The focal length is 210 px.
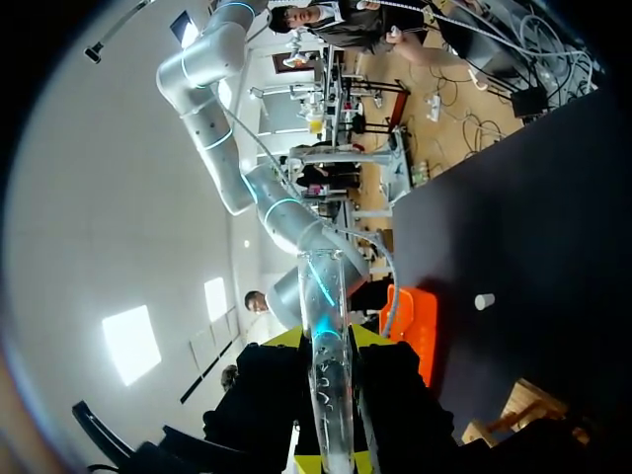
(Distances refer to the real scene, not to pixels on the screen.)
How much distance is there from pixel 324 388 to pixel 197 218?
3077mm

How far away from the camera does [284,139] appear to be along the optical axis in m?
5.40

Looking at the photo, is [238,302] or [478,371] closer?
[478,371]

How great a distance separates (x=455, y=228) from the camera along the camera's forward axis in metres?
0.32

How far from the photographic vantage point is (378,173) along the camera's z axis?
305.1cm

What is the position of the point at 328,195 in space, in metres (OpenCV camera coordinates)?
(0.053, -1.256, 4.959)

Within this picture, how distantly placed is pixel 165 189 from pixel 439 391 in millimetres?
2700

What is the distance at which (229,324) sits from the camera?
10.566 ft

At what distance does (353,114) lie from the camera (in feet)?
12.39

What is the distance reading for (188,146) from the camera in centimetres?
213.5

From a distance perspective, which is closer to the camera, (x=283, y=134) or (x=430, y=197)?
(x=430, y=197)

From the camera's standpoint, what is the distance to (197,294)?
2389mm

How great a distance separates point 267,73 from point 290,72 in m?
0.71

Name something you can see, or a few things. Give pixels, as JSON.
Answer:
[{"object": "test tube", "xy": [326, 337]}]

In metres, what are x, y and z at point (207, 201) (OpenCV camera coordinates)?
(-1.850, -0.708, 2.860)

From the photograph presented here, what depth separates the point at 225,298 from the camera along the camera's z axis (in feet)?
10.63

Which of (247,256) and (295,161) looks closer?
(295,161)

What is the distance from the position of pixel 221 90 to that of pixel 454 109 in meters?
3.88
